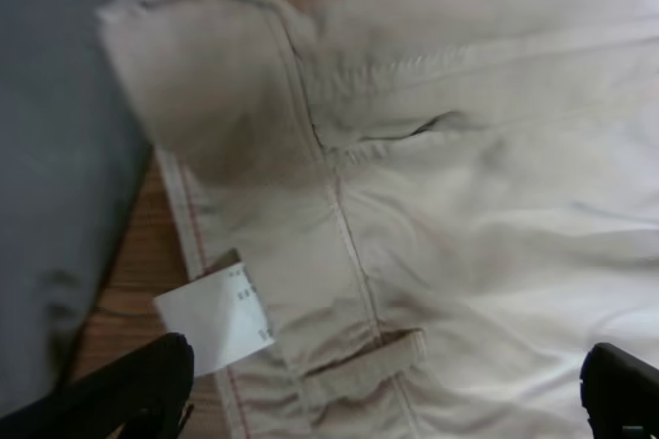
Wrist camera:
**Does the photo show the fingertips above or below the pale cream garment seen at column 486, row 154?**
Below

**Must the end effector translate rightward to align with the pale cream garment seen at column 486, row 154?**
Yes

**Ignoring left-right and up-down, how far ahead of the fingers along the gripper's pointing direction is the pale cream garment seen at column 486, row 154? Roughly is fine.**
11 cm

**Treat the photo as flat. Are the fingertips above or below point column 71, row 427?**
Above

